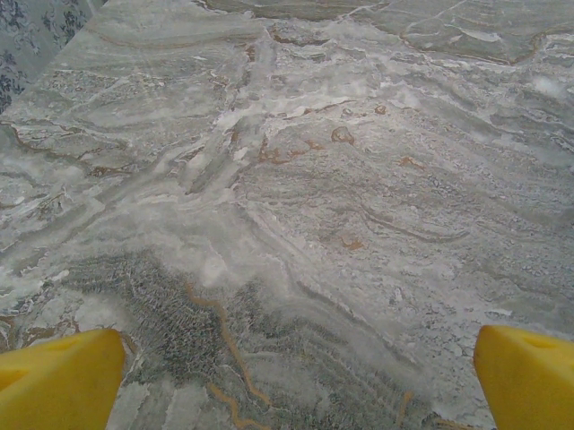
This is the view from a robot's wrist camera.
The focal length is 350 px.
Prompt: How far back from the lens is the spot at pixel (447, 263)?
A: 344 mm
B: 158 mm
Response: B

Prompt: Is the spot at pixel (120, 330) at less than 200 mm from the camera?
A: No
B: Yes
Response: B

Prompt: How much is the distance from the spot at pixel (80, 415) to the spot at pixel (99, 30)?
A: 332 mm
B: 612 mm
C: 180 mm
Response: A

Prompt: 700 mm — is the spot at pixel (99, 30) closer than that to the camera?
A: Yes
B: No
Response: A

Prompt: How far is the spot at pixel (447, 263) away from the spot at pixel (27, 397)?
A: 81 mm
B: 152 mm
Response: B

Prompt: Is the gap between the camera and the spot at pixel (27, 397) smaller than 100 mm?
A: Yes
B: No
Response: A

